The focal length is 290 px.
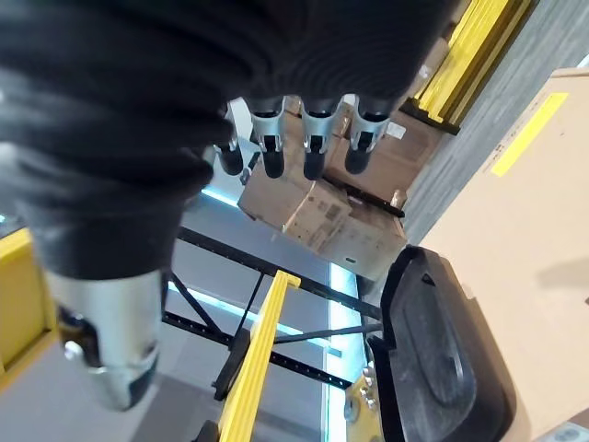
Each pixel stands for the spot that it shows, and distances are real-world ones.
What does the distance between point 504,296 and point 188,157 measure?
33.9cm

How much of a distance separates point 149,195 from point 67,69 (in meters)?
0.047

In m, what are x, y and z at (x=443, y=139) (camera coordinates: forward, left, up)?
(1.448, -0.801, 0.469)

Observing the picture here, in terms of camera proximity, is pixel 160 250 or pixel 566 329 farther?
pixel 566 329

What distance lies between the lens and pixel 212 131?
0.277ft

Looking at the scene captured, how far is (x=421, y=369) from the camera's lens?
372 millimetres

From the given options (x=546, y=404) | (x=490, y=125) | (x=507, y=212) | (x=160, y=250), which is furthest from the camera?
(x=490, y=125)

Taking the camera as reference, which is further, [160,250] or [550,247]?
[550,247]

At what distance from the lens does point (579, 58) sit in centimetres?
85.9

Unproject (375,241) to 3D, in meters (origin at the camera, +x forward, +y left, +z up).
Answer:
(1.379, -0.444, -0.036)

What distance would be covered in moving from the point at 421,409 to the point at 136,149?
410 mm

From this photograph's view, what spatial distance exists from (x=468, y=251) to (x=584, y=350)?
0.181 m

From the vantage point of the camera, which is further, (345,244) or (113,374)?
(345,244)

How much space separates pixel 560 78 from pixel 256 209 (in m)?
1.279

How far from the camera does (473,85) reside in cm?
129.4

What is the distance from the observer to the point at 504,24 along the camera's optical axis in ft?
3.956

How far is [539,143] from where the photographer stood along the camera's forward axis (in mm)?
331

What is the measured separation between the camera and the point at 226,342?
41.58 inches

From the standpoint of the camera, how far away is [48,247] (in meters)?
0.100

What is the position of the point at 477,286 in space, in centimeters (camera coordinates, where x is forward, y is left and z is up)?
(34.0, -22.8, -6.2)

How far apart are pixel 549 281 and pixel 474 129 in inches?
48.29

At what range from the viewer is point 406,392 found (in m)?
0.388

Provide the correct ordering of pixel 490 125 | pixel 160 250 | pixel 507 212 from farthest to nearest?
pixel 490 125, pixel 507 212, pixel 160 250
